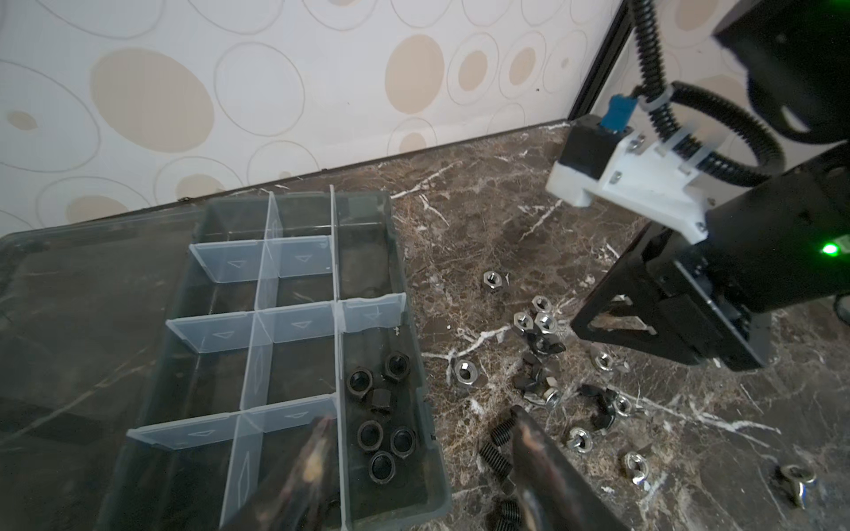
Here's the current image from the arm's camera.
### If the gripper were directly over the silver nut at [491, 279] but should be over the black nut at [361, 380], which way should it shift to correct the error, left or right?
left

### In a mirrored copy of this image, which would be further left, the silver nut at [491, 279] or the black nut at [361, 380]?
the silver nut

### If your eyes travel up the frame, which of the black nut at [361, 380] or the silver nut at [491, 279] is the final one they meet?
the silver nut

